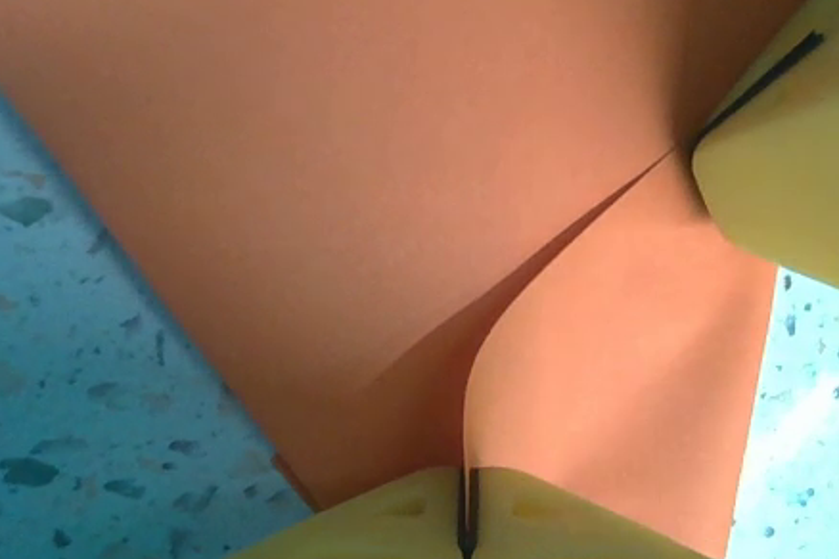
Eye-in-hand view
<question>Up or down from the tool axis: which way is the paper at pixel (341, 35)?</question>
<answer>up</answer>
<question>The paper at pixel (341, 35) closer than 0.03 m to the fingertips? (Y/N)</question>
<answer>N</answer>
